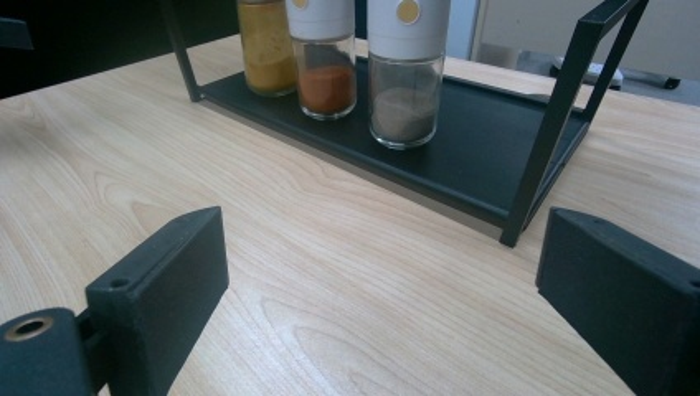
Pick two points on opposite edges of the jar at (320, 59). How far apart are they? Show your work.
Physical size ≈ 5.3 cm
Opposite edges: (295, 60), (353, 59)
Size in pixels = √((353 - 295)² + (60 - 59)²) = 58 px
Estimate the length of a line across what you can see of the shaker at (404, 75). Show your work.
Physical size ≈ 5.4 cm
Opposite edges: (370, 75), (441, 75)
Size in pixels = 441 - 370 = 71 px
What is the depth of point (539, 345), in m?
0.186
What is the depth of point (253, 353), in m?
0.189
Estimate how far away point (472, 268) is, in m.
0.226
